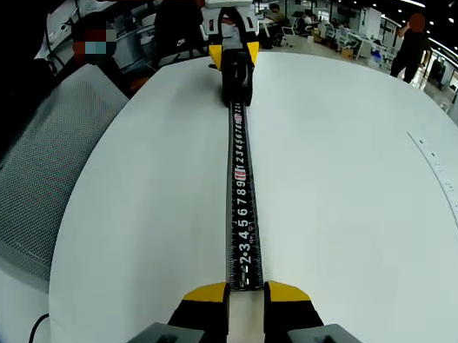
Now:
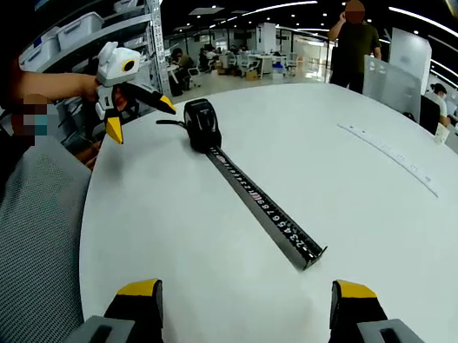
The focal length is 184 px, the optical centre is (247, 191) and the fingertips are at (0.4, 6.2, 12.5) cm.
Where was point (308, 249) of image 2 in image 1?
[248, 271]
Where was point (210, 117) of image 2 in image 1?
[241, 70]
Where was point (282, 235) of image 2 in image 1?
[231, 238]
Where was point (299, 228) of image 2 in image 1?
[257, 240]
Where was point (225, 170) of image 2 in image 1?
[232, 132]
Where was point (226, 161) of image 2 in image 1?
[241, 123]
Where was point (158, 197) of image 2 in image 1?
[161, 141]
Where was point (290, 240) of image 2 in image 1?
[237, 248]
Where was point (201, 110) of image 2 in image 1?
[234, 60]
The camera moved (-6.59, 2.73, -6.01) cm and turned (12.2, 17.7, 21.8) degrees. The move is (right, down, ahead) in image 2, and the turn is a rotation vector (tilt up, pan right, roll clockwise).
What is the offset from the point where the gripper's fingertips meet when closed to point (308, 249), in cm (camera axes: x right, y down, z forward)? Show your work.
Same point in image 1: (248, 271)
Lens distortion: small
With the camera's turn undone = (248, 271) rotated by (-12.2, -17.7, -21.8) degrees = (230, 329)
Shift in y = 329 − 249 = 80 px
Pixels from centre = 329 − 191 = 138 px
Depth = (focal length × move down − pixels from centre × move ahead) / shift = (184 × 2.73 − 138 × (-6.01)) / 80 = (502.32 − (-829.38)) / 80 = 1331.7 / 80 = 16.6 cm
Right of the camera ≈ 5.8 cm
Down from the camera ≈ 5.5 cm
From the fingertips = (right, down, depth) − fingertips = (5.8, 5.5, 16.6) − (0.4, 6.2, 12.5) = (5.4, -0.7, 4.1) cm
Would closing now pinch that exact spot? no
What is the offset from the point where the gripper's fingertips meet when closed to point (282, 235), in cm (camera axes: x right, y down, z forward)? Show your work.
Same point in image 1: (231, 238)
Lens distortion: small
With the camera's turn undone = (231, 238) rotated by (-12.2, -17.7, -21.8) degrees = (198, 302)
Shift in x = 198 − 282 = -84 px
Pixels from centre = 198 − 247 = -49 px
Depth = (focal length × move right − pixels from centre × move ahead) / shift = (184 × (-6.59) − (-49) × (-6.01)) / (-84) = (-1212.56 − 294.49) / (-84) = -1507.05 / (-84) = 17.9 cm
Right of the camera ≈ 3.5 cm
Down from the camera ≈ 4.4 cm
From the fingertips = (right, down, depth) − fingertips = (3.5, 4.4, 17.9) − (0.4, 6.2, 12.5) = (3.1, -1.8, 5.4) cm
Would closing now pinch that exact spot? no
